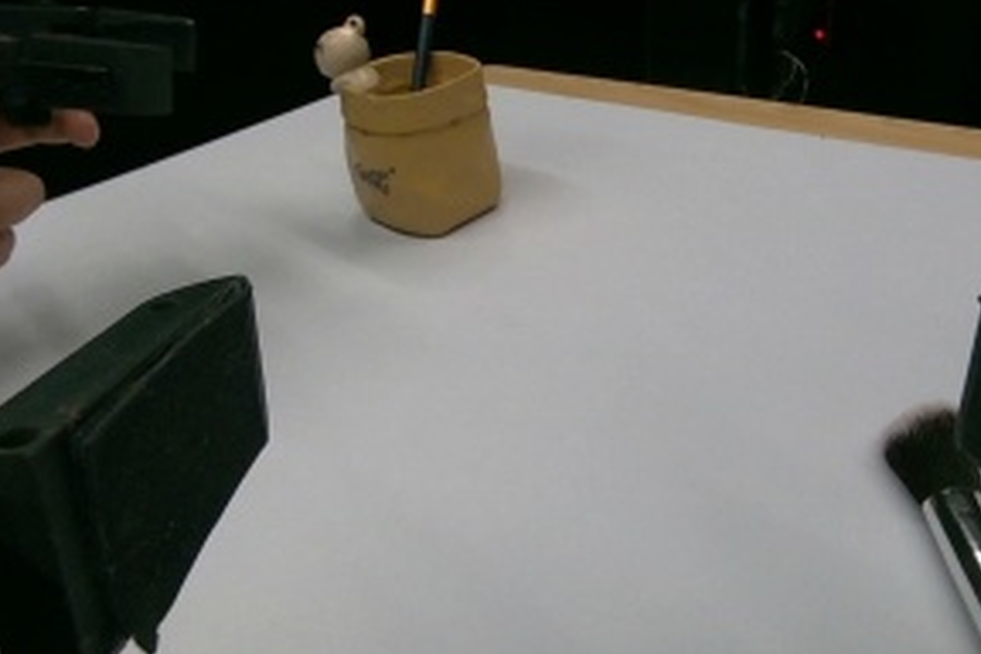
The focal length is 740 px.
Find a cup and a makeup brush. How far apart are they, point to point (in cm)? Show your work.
Cup: pixel (420, 158), depth ≈ 36.2 cm
Makeup brush: pixel (938, 471), depth ≈ 19.5 cm
Gap across the image ≈ 19.8 cm
Depth gap = 36.2 - 19.5 = 16.7 cm
Distance = √(gap across the image² + depth gap²) = √(19.8² + 16.7²) = 25.9 cm
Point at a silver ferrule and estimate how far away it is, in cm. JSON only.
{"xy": [962, 529], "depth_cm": 18.1}
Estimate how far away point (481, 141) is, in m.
0.378
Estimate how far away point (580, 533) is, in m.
0.209
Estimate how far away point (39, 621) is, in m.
0.061
